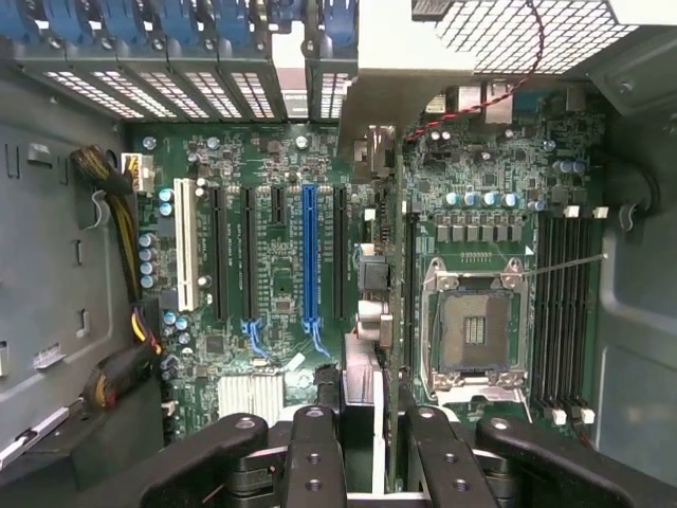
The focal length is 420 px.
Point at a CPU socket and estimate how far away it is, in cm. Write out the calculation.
Pixel: (472, 323)
Endpoints: (474, 272), (474, 397)
Apparent size = 397 - 272 = 125 px
Physical size ≈ 8.7 cm
Distance from the camera = focal length * physical size / apparent size = 420 * 8.7 / 125 = 29.2 cm
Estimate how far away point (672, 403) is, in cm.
24.1
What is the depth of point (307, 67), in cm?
18.0
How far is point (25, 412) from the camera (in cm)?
18.1
